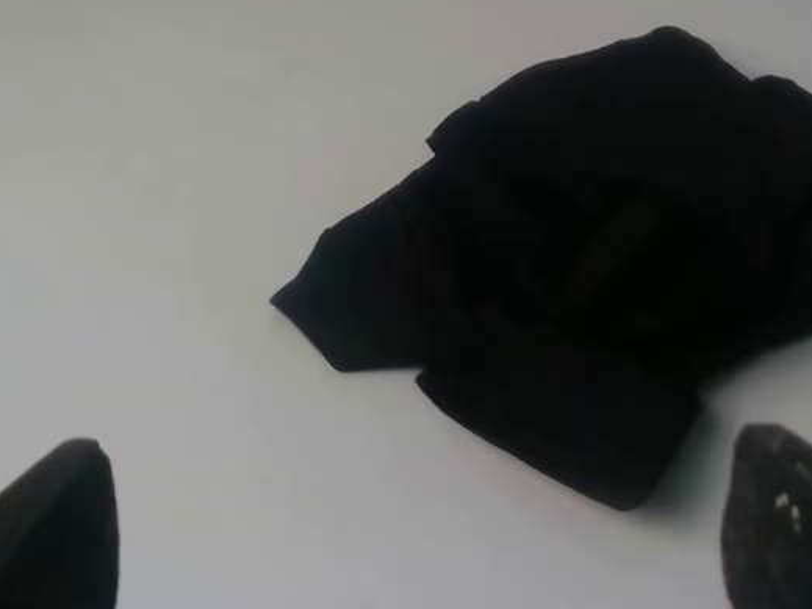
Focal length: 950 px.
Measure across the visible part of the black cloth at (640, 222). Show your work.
Real size ~ 23.5 cm
Opposite edges: (441, 409), (791, 82)
Apparent size = sqrt((791 - 441)**2 + (409 - 82)**2) = 479 px
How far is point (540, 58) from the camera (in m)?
0.565
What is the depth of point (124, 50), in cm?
58.0
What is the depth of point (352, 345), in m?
0.436
